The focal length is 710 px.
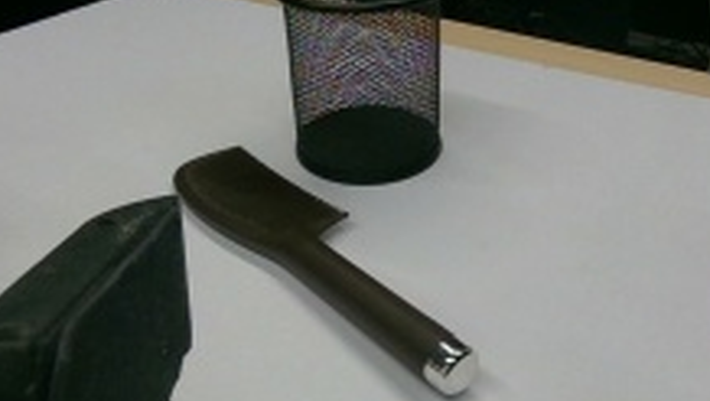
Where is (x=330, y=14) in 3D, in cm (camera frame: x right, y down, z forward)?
(-1.1, -8.5, 32.6)

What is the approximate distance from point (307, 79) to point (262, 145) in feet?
0.24

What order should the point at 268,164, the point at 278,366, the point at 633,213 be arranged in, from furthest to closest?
the point at 268,164, the point at 633,213, the point at 278,366

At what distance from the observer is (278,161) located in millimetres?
400

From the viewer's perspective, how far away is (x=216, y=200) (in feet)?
1.17

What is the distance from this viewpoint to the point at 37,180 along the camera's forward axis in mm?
396

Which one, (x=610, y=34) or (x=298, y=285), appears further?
(x=610, y=34)

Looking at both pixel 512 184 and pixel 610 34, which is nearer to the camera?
pixel 512 184

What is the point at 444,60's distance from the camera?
0.51 metres

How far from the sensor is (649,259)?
0.31 metres

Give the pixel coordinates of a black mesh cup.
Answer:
(366, 70)

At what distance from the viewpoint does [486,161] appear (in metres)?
0.39

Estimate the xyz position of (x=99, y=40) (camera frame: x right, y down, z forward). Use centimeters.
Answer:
(-20.0, -12.6, 56.9)

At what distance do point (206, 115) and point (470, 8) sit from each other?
5.838 ft

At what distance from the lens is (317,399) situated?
10.12 inches

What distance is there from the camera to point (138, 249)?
0.08m

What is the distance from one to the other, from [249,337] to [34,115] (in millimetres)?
265

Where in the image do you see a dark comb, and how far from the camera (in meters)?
(311, 252), 0.307 meters

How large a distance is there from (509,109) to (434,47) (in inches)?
4.06
